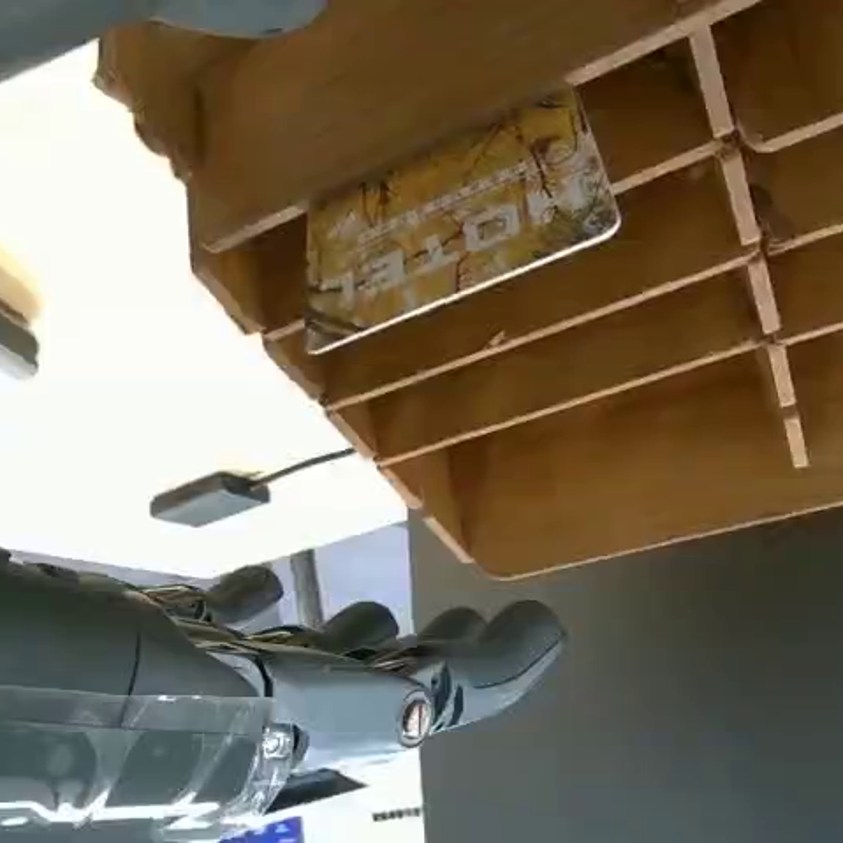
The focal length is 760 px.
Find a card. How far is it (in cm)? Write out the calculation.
Location: (454, 222)
Opposite edges: (306, 276), (600, 158)
Size in pixels = sqrt((600 - 306)^2 + (276 - 158)^2) = 317 px
True size: about 5.4 cm
Distance from the camera = focal length * true size / size in pixels = 760 * 5.4 / 317 = 12.9 cm
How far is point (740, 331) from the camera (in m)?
0.174
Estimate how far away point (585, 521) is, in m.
0.229
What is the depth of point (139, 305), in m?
0.319
